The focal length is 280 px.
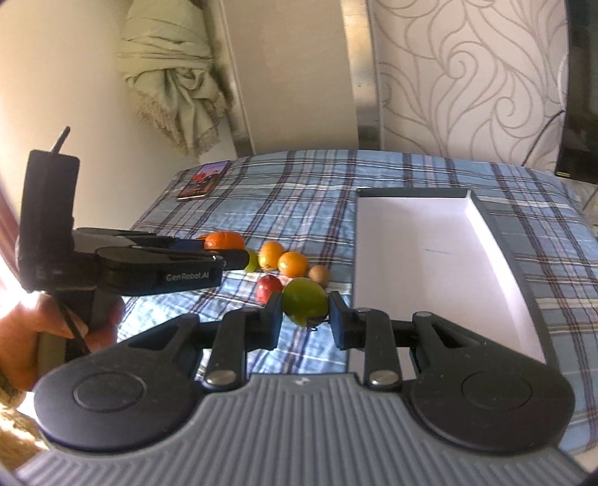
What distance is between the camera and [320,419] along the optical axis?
0.144 feet

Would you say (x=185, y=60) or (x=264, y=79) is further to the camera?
(x=264, y=79)

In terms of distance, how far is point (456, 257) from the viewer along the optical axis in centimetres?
29.7

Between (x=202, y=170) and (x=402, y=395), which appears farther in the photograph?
(x=202, y=170)

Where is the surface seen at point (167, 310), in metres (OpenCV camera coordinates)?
(-0.163, 0.097, 0.296)

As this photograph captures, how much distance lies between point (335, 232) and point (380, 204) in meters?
0.08

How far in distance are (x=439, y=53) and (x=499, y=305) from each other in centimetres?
53.9

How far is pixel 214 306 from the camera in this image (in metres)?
0.30

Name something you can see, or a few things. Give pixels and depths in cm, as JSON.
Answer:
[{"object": "phone", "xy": [204, 180], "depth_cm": 58.7}, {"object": "green fruit", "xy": [305, 300], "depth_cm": 13.6}, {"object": "orange", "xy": [224, 240], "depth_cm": 24.7}, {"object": "checked cloth", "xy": [299, 187], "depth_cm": 49.7}, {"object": "grey box", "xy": [497, 239], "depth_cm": 26.5}]

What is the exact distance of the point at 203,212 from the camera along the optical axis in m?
0.48

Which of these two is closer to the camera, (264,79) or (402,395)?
(402,395)

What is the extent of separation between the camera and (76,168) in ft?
0.35

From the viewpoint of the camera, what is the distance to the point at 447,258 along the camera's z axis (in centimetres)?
29.9

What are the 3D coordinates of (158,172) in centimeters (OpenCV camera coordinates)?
(-38.9, -15.3, 66.5)

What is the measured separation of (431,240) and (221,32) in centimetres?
64.7

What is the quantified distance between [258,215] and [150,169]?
407mm

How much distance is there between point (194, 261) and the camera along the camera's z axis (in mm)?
159

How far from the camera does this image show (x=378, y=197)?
38.2cm
